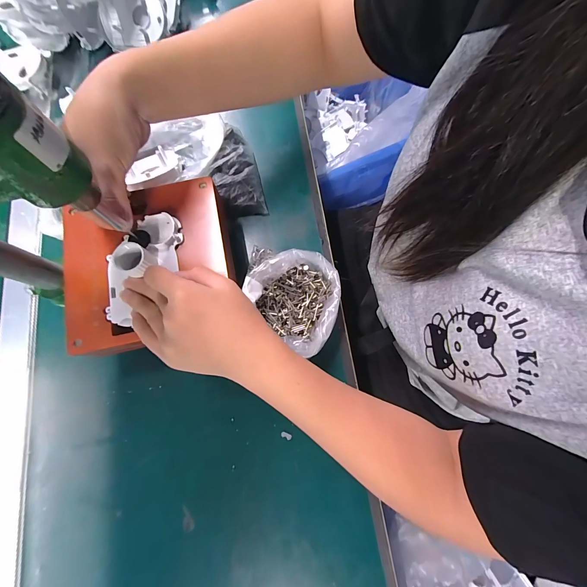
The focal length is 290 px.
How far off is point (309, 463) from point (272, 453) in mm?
39

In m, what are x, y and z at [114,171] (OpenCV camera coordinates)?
(-0.138, -0.094, 0.221)

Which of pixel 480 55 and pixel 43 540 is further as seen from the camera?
pixel 43 540

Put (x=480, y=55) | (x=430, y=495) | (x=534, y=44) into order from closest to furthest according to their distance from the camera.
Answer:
(x=534, y=44), (x=480, y=55), (x=430, y=495)

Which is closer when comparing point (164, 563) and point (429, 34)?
point (429, 34)

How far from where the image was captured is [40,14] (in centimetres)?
36.5

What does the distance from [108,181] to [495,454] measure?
14.25 inches

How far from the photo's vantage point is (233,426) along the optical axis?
30.4 cm

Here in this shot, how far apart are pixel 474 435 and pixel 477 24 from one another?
297mm

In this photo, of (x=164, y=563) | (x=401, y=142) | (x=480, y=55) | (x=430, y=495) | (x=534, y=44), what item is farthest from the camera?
(x=401, y=142)

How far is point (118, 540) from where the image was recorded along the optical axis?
0.28 m

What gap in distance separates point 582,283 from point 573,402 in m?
0.07

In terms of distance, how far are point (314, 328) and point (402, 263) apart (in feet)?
0.37

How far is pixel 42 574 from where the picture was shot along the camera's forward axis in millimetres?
267

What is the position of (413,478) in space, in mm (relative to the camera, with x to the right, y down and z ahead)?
(95, 145, 226)

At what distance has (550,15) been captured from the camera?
0.14 metres

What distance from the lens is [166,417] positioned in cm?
30.5

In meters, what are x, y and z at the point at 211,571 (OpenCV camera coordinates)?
(-0.078, 0.265, 0.273)

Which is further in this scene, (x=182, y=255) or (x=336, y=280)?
(x=336, y=280)

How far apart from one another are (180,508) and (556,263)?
0.38 metres

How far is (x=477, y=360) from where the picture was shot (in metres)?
0.22

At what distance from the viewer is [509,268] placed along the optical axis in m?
0.20

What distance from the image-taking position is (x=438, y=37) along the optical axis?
0.21 meters
